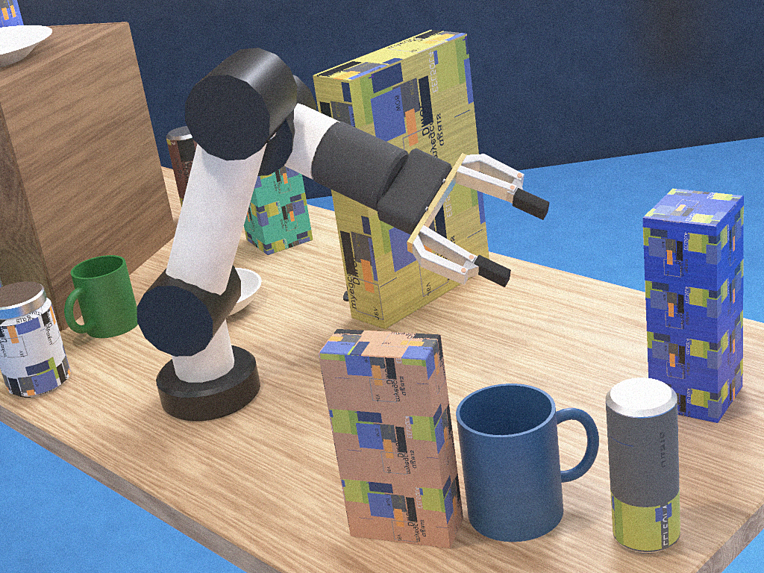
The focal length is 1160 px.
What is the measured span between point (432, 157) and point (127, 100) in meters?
0.590

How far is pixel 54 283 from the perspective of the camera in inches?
54.91

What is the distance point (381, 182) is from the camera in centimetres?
107.3

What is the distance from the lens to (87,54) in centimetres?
144.0

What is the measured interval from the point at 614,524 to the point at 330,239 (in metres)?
0.739

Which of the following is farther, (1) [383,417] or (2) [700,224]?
(2) [700,224]

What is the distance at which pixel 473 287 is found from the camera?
137.6 centimetres

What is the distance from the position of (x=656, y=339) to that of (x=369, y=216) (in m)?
0.350

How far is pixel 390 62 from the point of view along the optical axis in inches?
48.26

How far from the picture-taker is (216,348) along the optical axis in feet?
3.857

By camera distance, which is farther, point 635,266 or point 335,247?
point 635,266

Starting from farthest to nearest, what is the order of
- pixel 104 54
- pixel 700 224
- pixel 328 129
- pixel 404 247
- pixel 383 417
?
pixel 104 54
pixel 404 247
pixel 328 129
pixel 700 224
pixel 383 417

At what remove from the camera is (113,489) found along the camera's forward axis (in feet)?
3.730

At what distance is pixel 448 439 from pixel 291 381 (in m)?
0.334

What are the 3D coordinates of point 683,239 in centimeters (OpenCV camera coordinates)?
(26.0, -4.0, 99.6)

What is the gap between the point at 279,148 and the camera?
1.099 meters

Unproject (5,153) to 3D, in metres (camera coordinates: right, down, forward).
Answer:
(-0.429, -0.152, 1.320)

